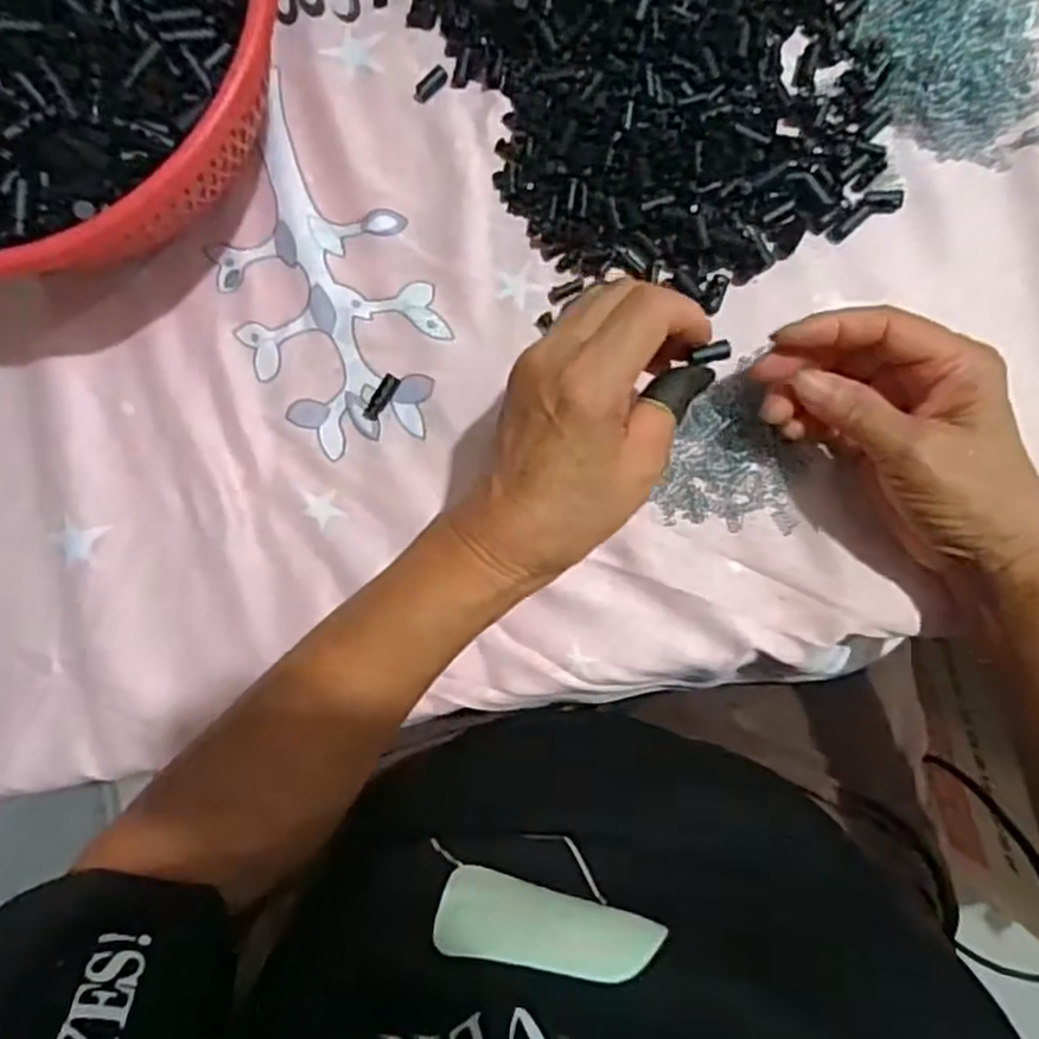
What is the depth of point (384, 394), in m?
0.410
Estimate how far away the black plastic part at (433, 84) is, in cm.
42.2
